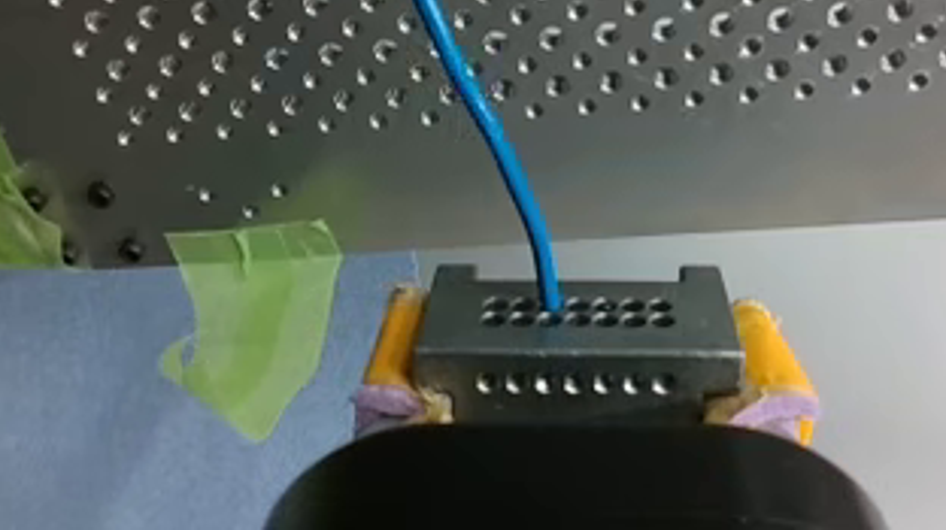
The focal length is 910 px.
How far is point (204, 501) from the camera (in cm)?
55.7
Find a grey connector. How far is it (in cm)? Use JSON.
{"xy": [574, 340], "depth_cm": 11.4}
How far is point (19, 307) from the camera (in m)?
0.518
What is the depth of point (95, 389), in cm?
53.4
